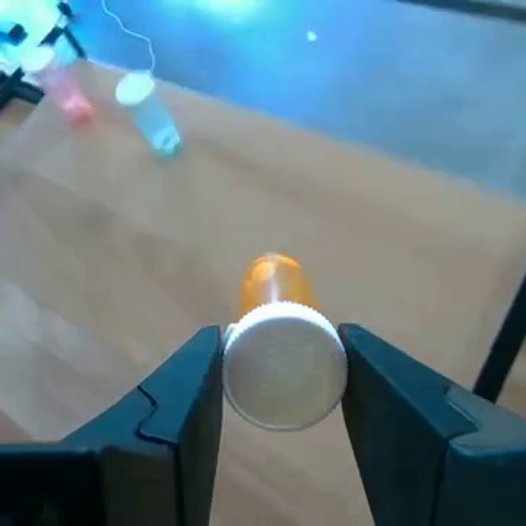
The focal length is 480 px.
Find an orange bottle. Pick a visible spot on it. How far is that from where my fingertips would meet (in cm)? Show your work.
Where the fingertips would meet: pixel (286, 345), depth: about 10.9 cm
Orange bottle: pixel (278, 344), depth: about 9.6 cm
Forward = object depth - fingertip depth = 9.6 - 10.9 = -1.3 cm
Right of the fingertips: about -0.3 cm
Down from the fingertips: about -0.3 cm
Total distance = sqrt(forward^2 + right^2 + down^2) = sqrt((-1.3)^2 + (-0.3)^2 + (-0.3)^2) = 1.4 cm
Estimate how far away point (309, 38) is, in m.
1.731
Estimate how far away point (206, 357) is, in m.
0.087
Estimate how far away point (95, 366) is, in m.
0.466
